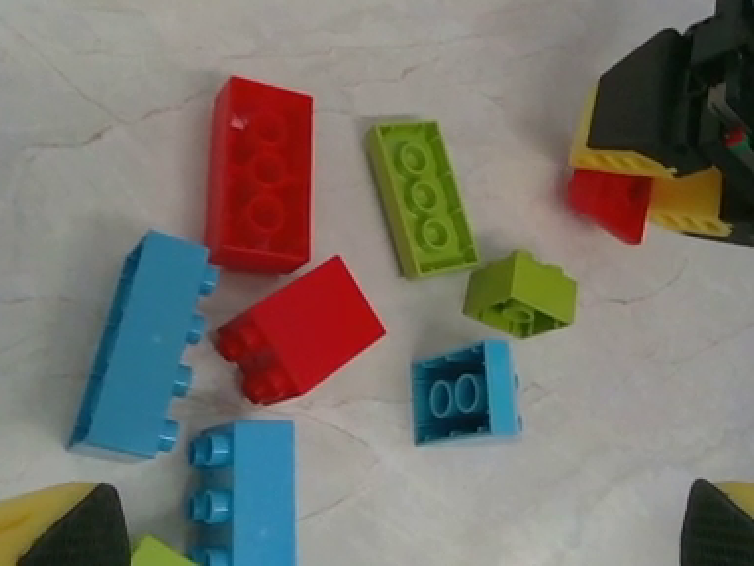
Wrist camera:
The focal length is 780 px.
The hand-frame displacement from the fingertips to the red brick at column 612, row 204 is 10 centimetres to the right, 7 centimetres down and 26 centimetres forward.
